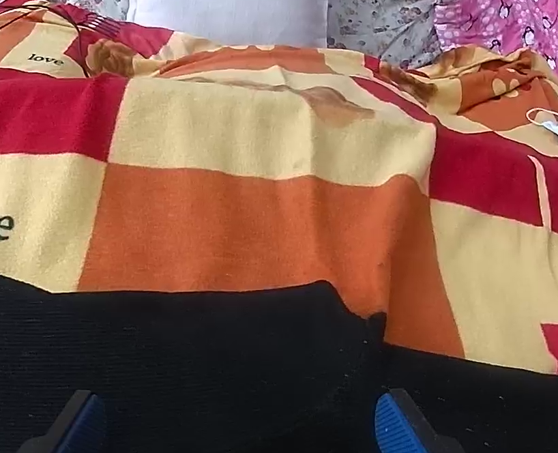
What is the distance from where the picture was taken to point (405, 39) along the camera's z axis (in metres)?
0.847

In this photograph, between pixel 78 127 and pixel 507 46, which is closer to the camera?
pixel 78 127

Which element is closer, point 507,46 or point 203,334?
point 203,334

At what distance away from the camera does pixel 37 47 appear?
0.535 metres

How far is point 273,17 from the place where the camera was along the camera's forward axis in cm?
69.3

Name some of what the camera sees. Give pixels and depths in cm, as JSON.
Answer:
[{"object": "black knit pants", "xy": [216, 428], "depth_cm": 13.7}]

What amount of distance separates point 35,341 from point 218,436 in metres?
0.081

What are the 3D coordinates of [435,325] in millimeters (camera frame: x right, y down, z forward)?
(93, 56, 231)

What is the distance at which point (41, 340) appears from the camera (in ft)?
0.465

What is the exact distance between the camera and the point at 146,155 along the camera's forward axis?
0.849ft

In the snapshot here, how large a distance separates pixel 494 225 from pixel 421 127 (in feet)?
0.318

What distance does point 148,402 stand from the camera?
0.455ft

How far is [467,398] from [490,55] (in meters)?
0.719

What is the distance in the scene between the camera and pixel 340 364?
0.164 metres

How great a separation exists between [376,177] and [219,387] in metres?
0.188

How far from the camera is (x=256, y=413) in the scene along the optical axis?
0.472 feet

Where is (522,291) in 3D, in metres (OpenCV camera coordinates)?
(0.181, 0.042, 0.271)

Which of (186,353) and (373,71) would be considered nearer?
(186,353)
